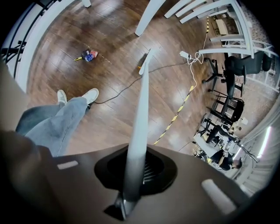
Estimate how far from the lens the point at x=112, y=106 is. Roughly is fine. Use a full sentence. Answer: Measured from the camera, the point at x=112, y=106 is 0.64 meters away.
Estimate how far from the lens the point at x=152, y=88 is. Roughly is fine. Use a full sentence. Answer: Measured from the camera, the point at x=152, y=88 is 0.67 meters away.
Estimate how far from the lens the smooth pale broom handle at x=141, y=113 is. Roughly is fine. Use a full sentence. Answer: Measured from the camera, the smooth pale broom handle at x=141, y=113 is 0.11 meters away.
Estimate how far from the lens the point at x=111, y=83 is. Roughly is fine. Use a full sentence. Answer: Measured from the camera, the point at x=111, y=83 is 0.55 meters away.
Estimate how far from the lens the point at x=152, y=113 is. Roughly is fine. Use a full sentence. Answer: Measured from the camera, the point at x=152, y=113 is 0.81 meters away.
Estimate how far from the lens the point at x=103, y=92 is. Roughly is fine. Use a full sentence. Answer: Measured from the camera, the point at x=103, y=92 is 0.57 meters away.
